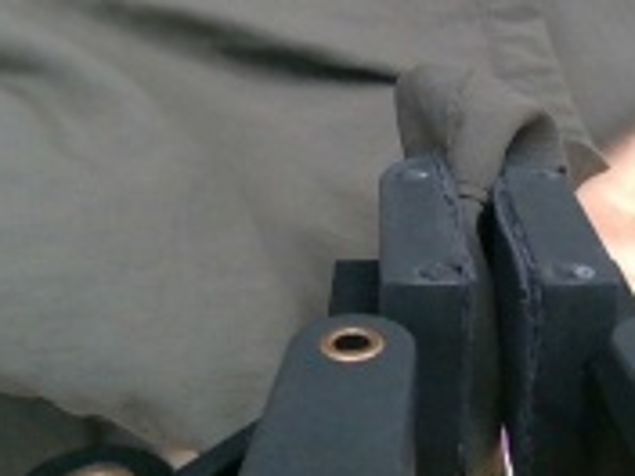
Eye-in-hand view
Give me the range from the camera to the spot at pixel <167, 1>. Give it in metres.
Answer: 0.193
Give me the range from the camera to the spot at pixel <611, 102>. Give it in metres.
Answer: 0.194
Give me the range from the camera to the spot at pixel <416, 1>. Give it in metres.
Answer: 0.193
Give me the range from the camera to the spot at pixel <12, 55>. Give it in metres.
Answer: 0.190
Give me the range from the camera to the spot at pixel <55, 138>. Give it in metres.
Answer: 0.178
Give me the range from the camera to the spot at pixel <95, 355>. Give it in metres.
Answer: 0.143
